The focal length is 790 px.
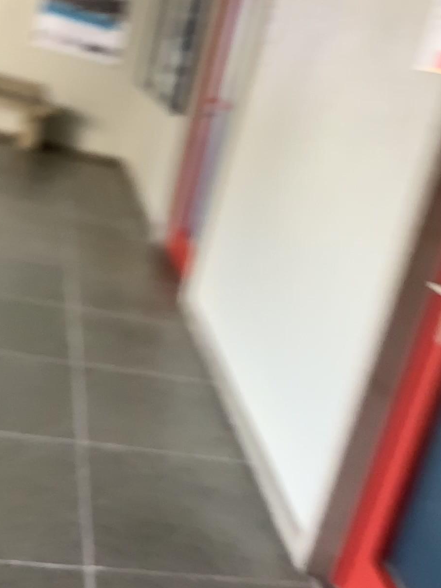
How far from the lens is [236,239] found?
3.99 m

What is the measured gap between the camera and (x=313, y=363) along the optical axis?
2691mm

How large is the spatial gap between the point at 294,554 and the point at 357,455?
0.39 meters

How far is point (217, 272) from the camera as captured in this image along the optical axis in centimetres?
419

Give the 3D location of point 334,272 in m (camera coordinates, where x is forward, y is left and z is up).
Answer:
(2.67, -0.39, 0.07)

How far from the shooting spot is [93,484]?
8.37 ft

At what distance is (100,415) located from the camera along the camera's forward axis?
3.02 meters

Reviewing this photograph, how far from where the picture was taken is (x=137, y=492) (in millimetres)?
2577

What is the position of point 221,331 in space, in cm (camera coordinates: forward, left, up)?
(386, -1, -18)

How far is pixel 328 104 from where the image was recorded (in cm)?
304

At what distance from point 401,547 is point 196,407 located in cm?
104

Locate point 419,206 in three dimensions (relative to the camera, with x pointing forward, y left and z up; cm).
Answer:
(211, -53, 23)

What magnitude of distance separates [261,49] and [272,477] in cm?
242

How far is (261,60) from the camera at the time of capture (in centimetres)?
415

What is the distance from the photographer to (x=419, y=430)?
6.95 feet
